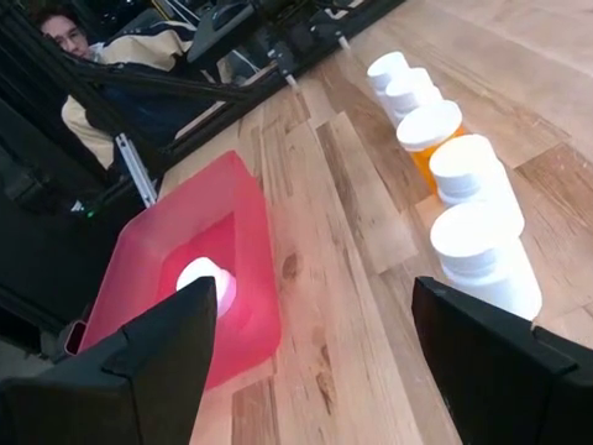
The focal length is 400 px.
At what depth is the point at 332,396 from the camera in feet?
0.865

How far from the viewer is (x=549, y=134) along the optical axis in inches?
12.05

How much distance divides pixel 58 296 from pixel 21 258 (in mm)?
279

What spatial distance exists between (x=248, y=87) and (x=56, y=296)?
1950 mm

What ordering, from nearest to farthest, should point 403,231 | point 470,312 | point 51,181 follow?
point 470,312 < point 403,231 < point 51,181

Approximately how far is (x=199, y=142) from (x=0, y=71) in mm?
1435

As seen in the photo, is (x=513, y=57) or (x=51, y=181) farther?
(x=51, y=181)

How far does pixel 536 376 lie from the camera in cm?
6.4

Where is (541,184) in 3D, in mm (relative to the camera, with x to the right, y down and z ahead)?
(169, -26, 280)

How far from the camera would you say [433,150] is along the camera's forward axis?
281 mm

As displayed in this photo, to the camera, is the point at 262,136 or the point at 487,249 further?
the point at 262,136

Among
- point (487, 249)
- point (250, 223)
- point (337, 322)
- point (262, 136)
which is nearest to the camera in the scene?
point (487, 249)

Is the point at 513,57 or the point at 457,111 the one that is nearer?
the point at 457,111

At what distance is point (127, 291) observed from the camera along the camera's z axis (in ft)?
1.475

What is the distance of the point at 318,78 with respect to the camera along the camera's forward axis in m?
0.647

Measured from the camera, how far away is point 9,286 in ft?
6.521

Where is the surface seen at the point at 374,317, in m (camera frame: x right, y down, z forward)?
(0.055, 0.067, 0.286)

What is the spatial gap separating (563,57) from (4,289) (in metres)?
2.404

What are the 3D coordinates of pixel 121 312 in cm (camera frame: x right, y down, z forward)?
(-18.8, 9.6, 42.2)

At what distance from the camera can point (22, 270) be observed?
1.991 metres

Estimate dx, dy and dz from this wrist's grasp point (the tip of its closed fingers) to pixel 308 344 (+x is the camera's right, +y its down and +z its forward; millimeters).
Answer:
(2, 73, 194)

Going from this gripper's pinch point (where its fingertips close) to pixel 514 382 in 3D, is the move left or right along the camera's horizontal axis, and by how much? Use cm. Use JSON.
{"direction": "right", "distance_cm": 3.0}

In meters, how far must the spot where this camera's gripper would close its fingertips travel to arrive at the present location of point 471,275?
0.119

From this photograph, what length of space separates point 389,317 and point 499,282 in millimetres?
96

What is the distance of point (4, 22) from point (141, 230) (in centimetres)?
41.9

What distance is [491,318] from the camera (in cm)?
8.1

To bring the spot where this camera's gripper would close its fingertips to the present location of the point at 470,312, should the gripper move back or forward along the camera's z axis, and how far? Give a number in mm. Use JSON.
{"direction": "back", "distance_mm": 26}
